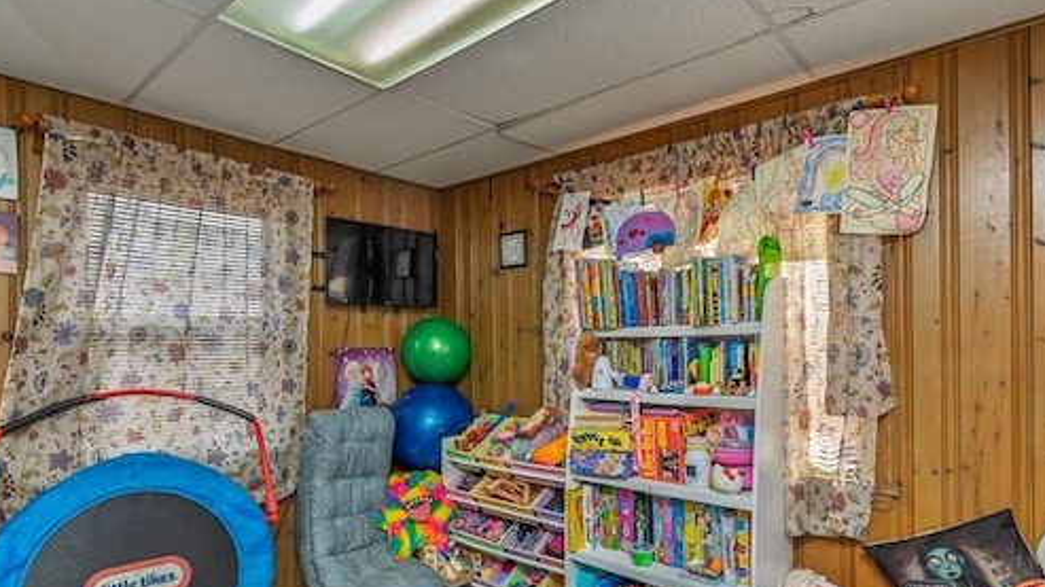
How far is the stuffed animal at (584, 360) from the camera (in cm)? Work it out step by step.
Endpoints: (591, 332), (580, 389)
Actual size ≈ 27.2 cm
Apparent size = √((591 − 580)² + (389 − 332)²) = 58 px
Focal length ≈ 580 px
Distance = focal length × actual size / apparent size = 580 × 27.2 / 58 = 272.0 cm
